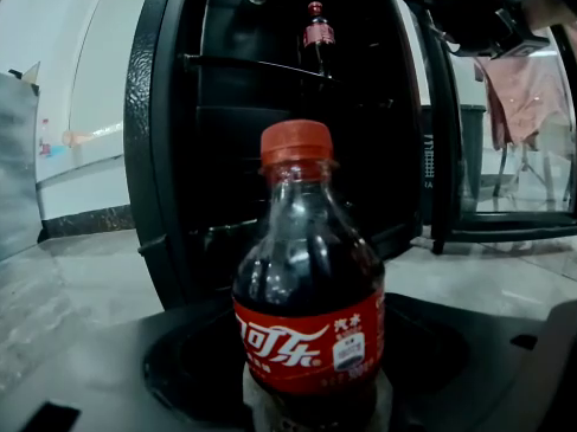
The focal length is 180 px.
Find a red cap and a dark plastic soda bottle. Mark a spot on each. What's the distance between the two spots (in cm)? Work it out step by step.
Red cap: at (290, 140), depth ≈ 10.2 cm
Dark plastic soda bottle: at (308, 288), depth ≈ 8.0 cm
Gap across the image ≈ 7.8 cm
Depth gap = 10.2 - 8.0 = 2.2 cm
Straight-line distance = sqrt(gap across the image^2 + depth gap^2) = sqrt(7.8^2 + 2.2^2) = 8.1 cm
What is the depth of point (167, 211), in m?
0.100
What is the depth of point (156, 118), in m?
0.089
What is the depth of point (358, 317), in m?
0.083
